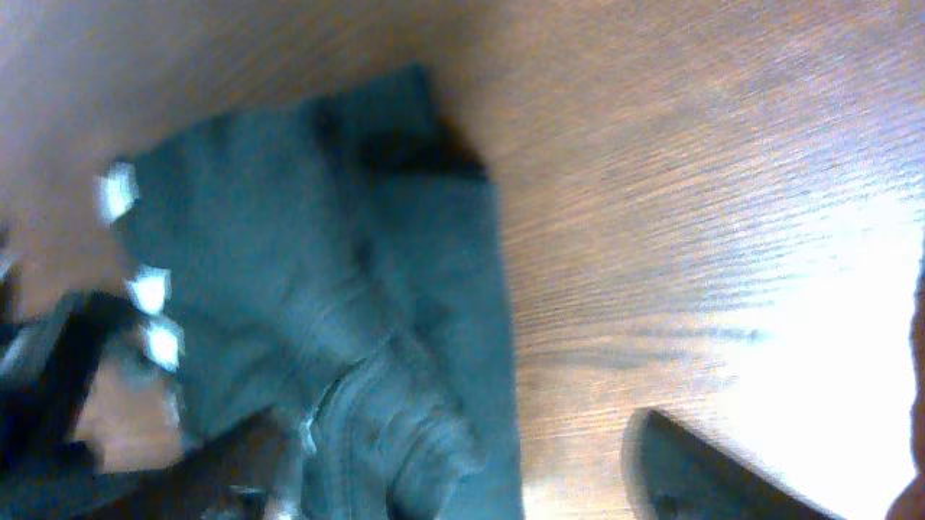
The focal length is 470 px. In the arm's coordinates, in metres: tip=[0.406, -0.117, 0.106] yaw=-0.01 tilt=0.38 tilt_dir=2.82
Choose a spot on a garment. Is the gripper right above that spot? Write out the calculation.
Garment: at (312, 217)
Spot straight below the gripper: (555, 263)
Offset right in the image ≈ -0.104 m
Offset up in the image ≈ 0.015 m
Image right, in the arm's axes = (cos(yaw), sin(yaw)) = (cos(-0.01), sin(-0.01)) = (1.000, -0.010)
Image up, in the arm's axes = (-sin(yaw), cos(yaw)) = (0.010, 1.000)
Move = offset right * image right + offset up * image up = -0.104 * (1.000, -0.010) + 0.015 * (0.010, 1.000) = (-0.104, 0.016) m
Goal = tip + move = (0.406, -0.117) + (-0.104, 0.016) = (0.302, -0.101) m
Distance to move = sqrt((-0.104)^2 + 0.016^2) = 0.105 m
Lined up (within 0.02 m)? 0.105 >= 0.02, so no
